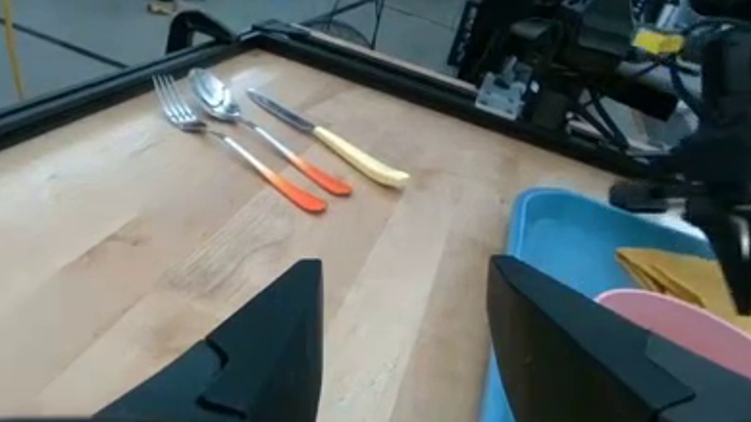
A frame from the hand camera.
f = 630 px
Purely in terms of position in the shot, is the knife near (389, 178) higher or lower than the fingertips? Higher.
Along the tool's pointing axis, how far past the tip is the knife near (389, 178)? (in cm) 40.1 cm.
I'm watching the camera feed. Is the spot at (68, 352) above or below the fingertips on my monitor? Below.
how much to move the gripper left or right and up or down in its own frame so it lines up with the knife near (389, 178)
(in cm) Right: 2.9 cm / down: 13.4 cm.
